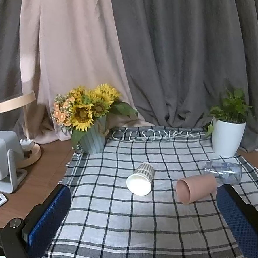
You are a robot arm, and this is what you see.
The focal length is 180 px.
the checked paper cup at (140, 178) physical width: 3.8 inches
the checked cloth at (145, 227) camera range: 15.4 inches
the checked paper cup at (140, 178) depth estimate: 18.9 inches
